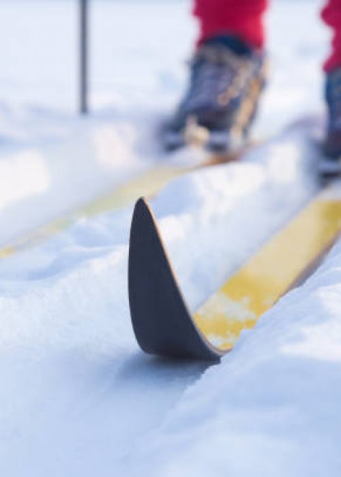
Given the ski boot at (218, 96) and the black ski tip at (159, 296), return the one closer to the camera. black ski tip
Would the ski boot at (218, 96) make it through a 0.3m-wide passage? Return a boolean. true
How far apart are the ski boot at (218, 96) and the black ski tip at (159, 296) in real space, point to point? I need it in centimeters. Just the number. 85.5
